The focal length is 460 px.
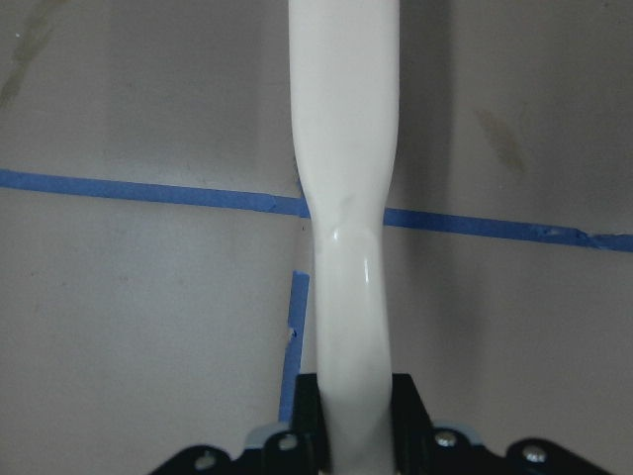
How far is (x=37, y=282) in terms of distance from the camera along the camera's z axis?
10.55 inches

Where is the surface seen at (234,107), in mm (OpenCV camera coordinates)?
(-46, -72, 256)

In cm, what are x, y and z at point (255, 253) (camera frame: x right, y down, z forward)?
(-3.6, 0.9, 26.3)

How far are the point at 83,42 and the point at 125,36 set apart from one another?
2.4cm

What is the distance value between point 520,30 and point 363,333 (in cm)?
20.3

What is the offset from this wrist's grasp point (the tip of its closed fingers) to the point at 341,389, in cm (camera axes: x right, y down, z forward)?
(-0.5, -1.3, -2.6)

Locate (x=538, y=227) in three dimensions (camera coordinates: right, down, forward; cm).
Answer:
(12.3, -0.6, 25.7)

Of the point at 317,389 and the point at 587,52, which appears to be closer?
the point at 317,389

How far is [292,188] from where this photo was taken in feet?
0.85

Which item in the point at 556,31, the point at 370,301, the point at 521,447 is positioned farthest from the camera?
the point at 556,31

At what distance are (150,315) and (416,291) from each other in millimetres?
154

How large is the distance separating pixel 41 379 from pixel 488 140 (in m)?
0.29

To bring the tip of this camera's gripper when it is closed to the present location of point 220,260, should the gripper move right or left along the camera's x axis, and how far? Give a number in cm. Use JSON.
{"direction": "left", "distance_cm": 6.8}

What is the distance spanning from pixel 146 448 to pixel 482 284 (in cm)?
22.1

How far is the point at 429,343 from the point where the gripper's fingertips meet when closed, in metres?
0.12

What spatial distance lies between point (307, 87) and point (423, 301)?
15.7 cm

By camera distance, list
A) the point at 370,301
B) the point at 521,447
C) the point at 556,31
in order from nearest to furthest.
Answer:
1. the point at 521,447
2. the point at 370,301
3. the point at 556,31

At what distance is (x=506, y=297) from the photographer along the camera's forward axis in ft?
0.86

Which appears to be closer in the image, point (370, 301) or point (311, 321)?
point (370, 301)

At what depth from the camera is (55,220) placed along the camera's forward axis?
26.4 centimetres

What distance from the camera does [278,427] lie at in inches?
4.75

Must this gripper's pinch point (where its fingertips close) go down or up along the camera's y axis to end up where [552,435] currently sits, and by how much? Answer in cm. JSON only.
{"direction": "down", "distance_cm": 5.9}

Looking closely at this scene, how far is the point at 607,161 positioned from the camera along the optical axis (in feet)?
0.83

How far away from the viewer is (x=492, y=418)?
0.27 m

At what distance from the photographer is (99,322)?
26.9 centimetres

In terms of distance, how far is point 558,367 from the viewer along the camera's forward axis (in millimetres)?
264
